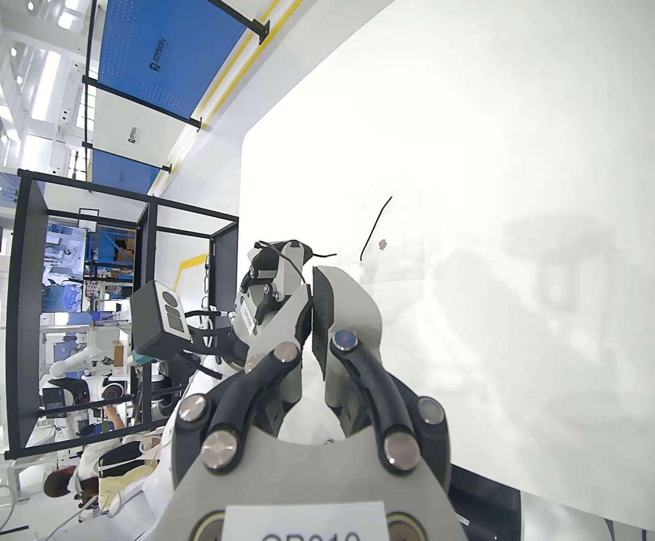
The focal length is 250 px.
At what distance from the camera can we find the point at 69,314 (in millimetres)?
3100

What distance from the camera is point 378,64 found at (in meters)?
0.354

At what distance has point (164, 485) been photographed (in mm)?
340

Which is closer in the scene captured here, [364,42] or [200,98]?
[364,42]

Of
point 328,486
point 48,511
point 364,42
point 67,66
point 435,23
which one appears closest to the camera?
point 328,486

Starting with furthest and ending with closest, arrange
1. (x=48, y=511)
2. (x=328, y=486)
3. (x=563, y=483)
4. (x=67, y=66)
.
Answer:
(x=67, y=66)
(x=48, y=511)
(x=563, y=483)
(x=328, y=486)

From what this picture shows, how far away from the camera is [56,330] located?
10.037 feet

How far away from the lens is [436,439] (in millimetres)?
64

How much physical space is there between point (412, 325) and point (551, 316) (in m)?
0.131

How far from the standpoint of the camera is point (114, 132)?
3.067 metres

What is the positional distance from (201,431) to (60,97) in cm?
538.1

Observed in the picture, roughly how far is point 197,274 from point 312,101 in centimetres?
261.8

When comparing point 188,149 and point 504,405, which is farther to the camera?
point 188,149

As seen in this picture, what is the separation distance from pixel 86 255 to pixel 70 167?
1809 millimetres

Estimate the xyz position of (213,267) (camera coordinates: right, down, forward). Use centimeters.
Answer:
(-56.0, -4.8, 140.2)

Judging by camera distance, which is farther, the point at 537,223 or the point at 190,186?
the point at 190,186

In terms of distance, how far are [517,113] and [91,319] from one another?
4.211m

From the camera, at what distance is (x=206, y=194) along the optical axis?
106.69 inches

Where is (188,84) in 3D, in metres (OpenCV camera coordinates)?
(-1.359, -2.141, 2.594)

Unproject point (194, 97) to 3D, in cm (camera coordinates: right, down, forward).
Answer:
(-137.4, -210.7, 276.9)

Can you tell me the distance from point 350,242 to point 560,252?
0.778ft

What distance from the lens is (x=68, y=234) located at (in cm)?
303.5

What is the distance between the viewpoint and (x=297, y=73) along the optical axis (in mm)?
1646
